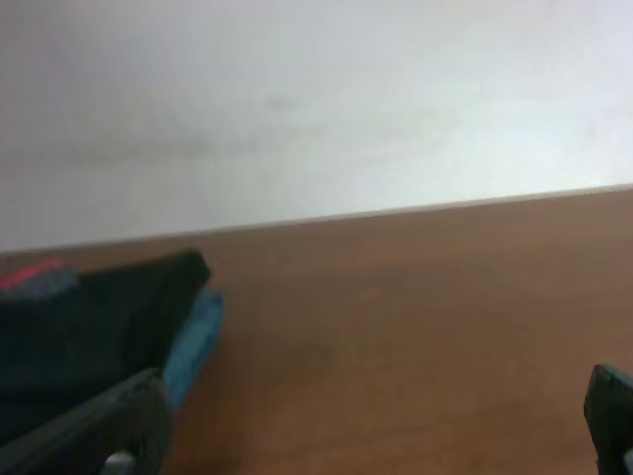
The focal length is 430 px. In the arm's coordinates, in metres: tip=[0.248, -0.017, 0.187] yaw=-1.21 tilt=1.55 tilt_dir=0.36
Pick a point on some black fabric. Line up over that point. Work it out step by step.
Black fabric: pixel (45, 351)
Going straight down, the gripper lands: below the picture
Gap right in the picture ≈ -0.210 m
Gap up in the picture ≈ 0.129 m
Picture right, in the arm's axes = (cos(yaw), sin(yaw)) = (cos(-1.21), sin(-1.21)) = (0.353, -0.936)
Picture up, in the arm's axes = (-sin(yaw), cos(yaw)) = (0.936, 0.353)
Move = gap right × picture right + gap up × picture up = -0.210 × (0.353, -0.936) + 0.129 × (0.936, 0.353) = (0.047, 0.242) m
Target = tip + move = (0.248, -0.017) + (0.047, 0.242) = (0.295, 0.225) m
Distance to move = √(0.047² + 0.242²) = 0.247 m
Lined up before the move (within 0.02 m)? 0.247 ≥ 0.02, so no
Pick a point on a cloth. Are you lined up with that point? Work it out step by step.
Cloth: pixel (192, 347)
Going straight down, the gripper lands: below the picture
Gap right in the picture ≈ -0.170 m
Gap up in the picture ≈ 0.213 m
Picture right, in the arm's axes = (cos(yaw), sin(yaw)) = (cos(-1.21), sin(-1.21)) = (0.353, -0.936)
Picture up, in the arm's axes = (-sin(yaw), cos(yaw)) = (0.936, 0.353)
Move = gap right × picture right + gap up × picture up = -0.170 × (0.353, -0.936) + 0.213 × (0.936, 0.353) = (0.139, 0.234) m
Target = tip + move = (0.248, -0.017) + (0.139, 0.234) = (0.387, 0.217) m
Distance to move = √(0.139² + 0.234²) = 0.272 m
Lined up (within 0.02 m)? 0.272 ≥ 0.02, so no
